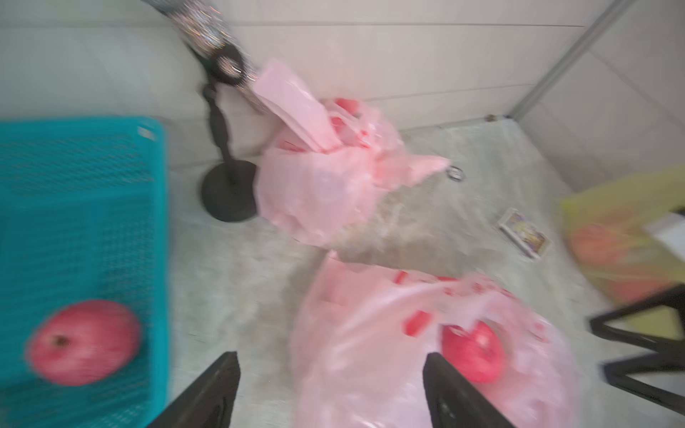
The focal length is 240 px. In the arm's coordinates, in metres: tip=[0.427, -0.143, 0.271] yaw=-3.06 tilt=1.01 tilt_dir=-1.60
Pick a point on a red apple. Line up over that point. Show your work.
Red apple: at (86, 342)
Going straight down, the gripper lands at: (300, 368)
Gap right in the picture ≈ -0.211 m
Gap up in the picture ≈ 0.018 m
Picture right, in the arm's axes = (cos(yaw), sin(yaw)) = (cos(-3.06), sin(-3.06)) = (-0.997, -0.082)
Picture up, in the arm's axes = (-sin(yaw), cos(yaw)) = (0.082, -0.997)
Move = gap right × picture right + gap up × picture up = -0.211 × (-0.997, -0.082) + 0.018 × (0.082, -0.997) = (0.212, -0.001) m
Goal = tip + move = (0.427, -0.143) + (0.212, -0.001) = (0.639, -0.144) m
Distance to move = √(0.212² + (-0.001)²) = 0.212 m
Lined up already (within 0.02 m)? 0.212 ≥ 0.02, so no
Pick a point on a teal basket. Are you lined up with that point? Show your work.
Teal basket: at (84, 177)
Going straight down, the gripper lands at: (300, 368)
Gap right in the picture ≈ -0.320 m
Gap up in the picture ≈ 0.218 m
Picture right, in the arm's axes = (cos(yaw), sin(yaw)) = (cos(-3.06), sin(-3.06)) = (-0.997, -0.082)
Picture up, in the arm's axes = (-sin(yaw), cos(yaw)) = (0.082, -0.997)
Move = gap right × picture right + gap up × picture up = -0.320 × (-0.997, -0.082) + 0.218 × (0.082, -0.997) = (0.337, -0.191) m
Goal = tip + move = (0.427, -0.143) + (0.337, -0.191) = (0.764, -0.334) m
Distance to move = √(0.337² + (-0.191)²) = 0.387 m
Lined up (within 0.02 m)? 0.387 ≥ 0.02, so no
